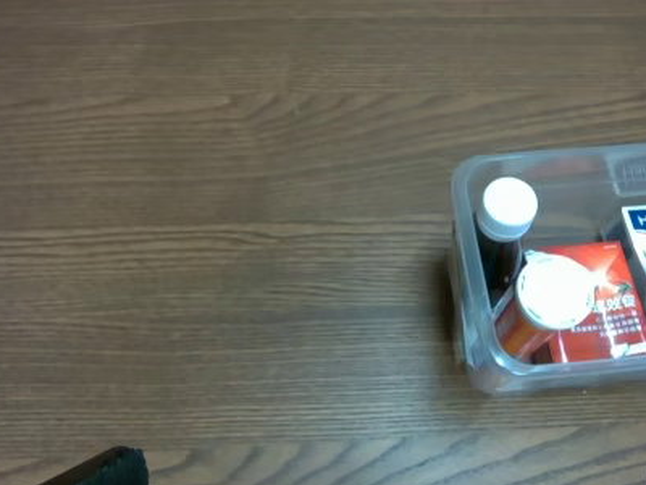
- Imagine arms parked at each side of the frame. Which arm, right or left, would need to stretch more to reach the white cap at <506, 215>?
= left
- Using screen coordinates where y increases downward, is the dy needed to move a cursor from the red packet at <609, 337> to the white cap at <506, 215> negative or positive?
= negative
- Does moving the white cap at <506, 215> to the image centre require increasing its x-coordinate?
= no
- If the wrist turned the camera away from the red packet at <609, 337>, would it be turning left or right?
= left
